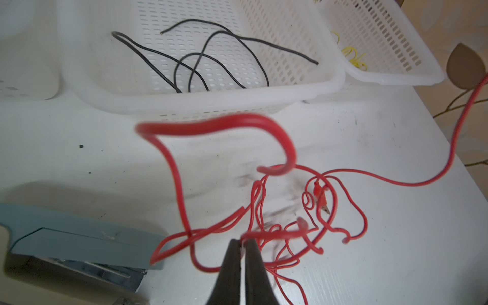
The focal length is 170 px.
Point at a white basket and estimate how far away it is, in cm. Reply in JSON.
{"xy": [94, 75], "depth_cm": 11.9}
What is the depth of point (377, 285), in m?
0.235
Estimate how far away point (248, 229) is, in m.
0.210
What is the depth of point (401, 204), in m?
0.302
